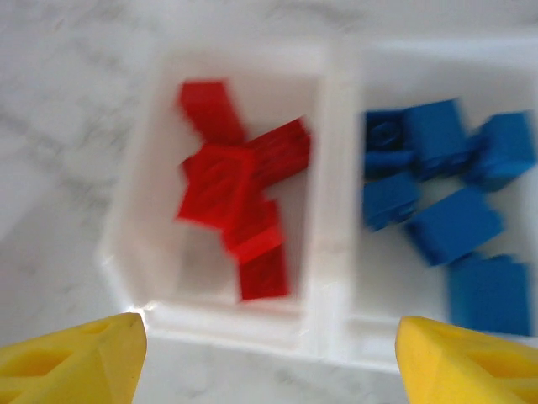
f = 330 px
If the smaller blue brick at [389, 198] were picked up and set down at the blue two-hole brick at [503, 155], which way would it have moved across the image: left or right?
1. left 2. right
2.
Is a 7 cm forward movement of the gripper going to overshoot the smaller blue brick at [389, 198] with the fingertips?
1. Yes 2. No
2.
